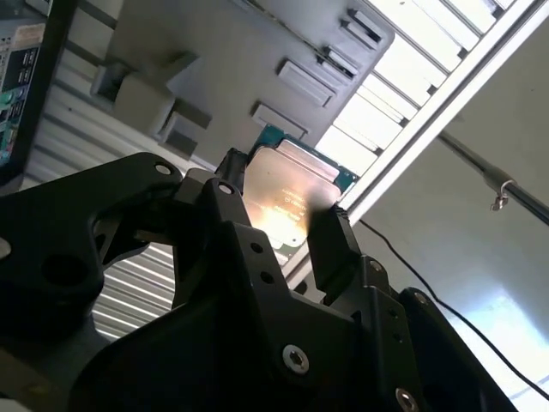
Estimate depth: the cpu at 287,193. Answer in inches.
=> Depth: 5.6 inches.
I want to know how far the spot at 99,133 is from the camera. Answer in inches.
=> 14.1 inches from the camera.
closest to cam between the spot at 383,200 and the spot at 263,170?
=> Closer: the spot at 263,170
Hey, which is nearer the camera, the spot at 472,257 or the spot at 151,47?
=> Should be the spot at 151,47.
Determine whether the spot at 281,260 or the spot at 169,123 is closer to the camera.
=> Pretty sure it's the spot at 169,123.
